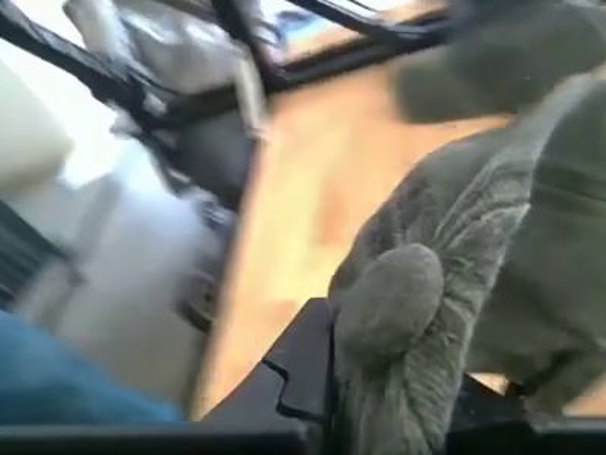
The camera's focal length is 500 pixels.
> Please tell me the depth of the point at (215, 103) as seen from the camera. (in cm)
around 90.5 cm
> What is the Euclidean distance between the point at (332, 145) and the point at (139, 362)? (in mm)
around 1378 mm
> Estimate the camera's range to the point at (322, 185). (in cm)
around 64.6 cm
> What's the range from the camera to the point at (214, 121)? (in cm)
around 90.8 cm
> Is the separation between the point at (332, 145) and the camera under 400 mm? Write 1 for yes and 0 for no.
0
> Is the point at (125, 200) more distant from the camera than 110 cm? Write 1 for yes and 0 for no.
1
